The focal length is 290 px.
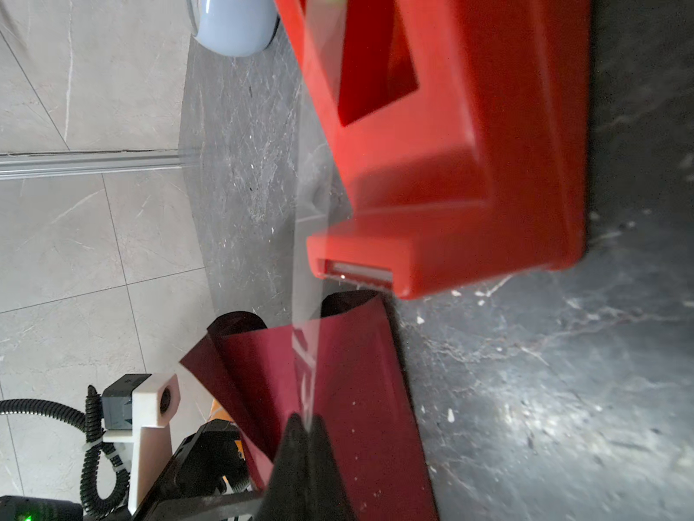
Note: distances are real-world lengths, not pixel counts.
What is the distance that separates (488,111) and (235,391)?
0.142 m

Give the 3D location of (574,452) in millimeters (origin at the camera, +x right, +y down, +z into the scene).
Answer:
(77, 62, 112)

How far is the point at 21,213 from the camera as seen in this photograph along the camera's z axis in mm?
547

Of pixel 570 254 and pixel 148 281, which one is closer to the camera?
pixel 570 254

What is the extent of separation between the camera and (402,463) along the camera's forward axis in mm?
160

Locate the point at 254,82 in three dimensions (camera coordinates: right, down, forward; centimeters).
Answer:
(-8.4, -15.0, 25.4)

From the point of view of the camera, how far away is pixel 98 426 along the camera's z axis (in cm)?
19.9

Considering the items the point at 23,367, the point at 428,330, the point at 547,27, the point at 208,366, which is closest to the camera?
the point at 547,27

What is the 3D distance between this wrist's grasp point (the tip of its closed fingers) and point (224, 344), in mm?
74

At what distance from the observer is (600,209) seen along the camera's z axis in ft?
0.306

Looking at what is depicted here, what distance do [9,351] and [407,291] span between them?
857mm

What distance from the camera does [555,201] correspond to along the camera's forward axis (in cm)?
8.3

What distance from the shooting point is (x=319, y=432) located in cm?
8.2

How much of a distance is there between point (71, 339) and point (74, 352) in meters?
0.028

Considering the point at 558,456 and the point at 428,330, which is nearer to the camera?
the point at 558,456

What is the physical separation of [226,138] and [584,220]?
36.0 centimetres

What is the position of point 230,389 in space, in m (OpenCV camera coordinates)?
(-0.057, 0.058, 0.134)

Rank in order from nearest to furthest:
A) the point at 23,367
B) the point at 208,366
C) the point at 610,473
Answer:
the point at 610,473 < the point at 208,366 < the point at 23,367

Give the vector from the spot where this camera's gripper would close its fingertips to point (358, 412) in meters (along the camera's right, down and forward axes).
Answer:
(0.019, 0.020, 0.054)

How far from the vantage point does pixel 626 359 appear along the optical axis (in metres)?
0.096

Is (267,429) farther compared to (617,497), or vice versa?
(267,429)

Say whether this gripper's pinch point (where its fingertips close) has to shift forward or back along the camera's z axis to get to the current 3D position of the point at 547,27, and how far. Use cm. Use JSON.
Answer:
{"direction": "back", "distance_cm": 2.2}

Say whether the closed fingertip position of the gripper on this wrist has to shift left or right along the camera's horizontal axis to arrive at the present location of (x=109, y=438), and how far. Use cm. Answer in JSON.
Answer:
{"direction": "left", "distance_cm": 16.4}

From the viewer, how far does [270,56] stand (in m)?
0.222

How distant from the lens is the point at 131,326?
64.2cm

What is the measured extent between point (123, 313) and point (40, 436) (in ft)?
0.887

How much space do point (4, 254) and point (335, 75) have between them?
84.3 cm
